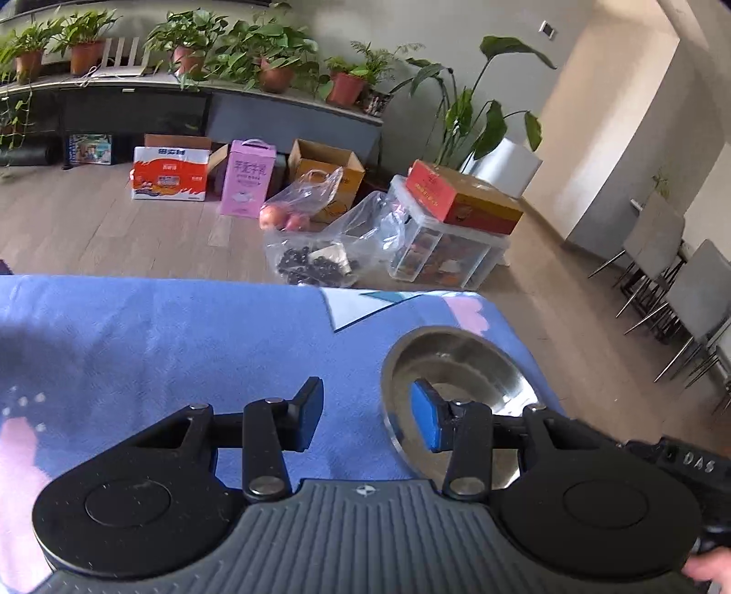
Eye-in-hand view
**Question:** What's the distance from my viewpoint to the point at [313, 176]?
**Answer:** The estimated depth of the point at [313, 176] from the camera is 1.026 m.

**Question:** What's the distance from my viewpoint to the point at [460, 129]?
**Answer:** The estimated depth of the point at [460, 129] from the camera is 1.143 m.

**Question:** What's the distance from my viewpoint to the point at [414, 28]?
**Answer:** The estimated depth of the point at [414, 28] from the camera is 1.017 m.

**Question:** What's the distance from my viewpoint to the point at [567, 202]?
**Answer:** The estimated depth of the point at [567, 202] from the camera is 2.186 m.

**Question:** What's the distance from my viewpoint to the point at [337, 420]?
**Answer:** The estimated depth of the point at [337, 420] from the camera is 0.157 m.

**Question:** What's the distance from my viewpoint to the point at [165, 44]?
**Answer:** The estimated depth of the point at [165, 44] from the camera is 0.722 m.

